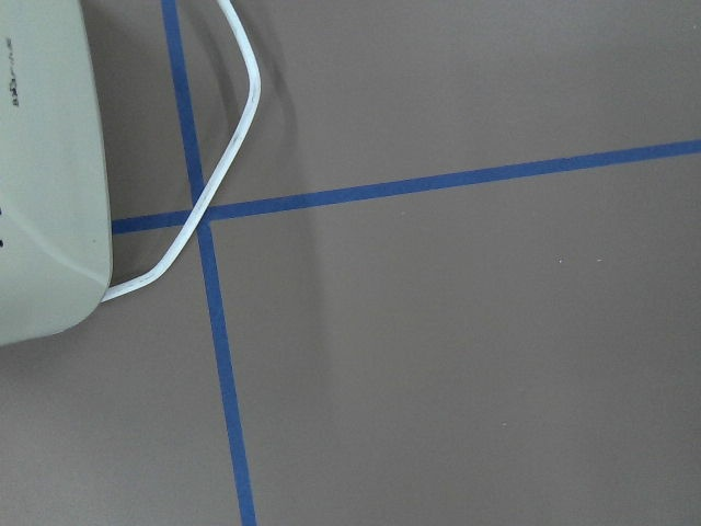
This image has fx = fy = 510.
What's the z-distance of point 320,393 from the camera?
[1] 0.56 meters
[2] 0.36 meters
2
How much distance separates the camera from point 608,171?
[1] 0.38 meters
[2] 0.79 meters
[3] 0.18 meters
1
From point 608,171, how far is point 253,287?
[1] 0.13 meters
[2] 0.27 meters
2
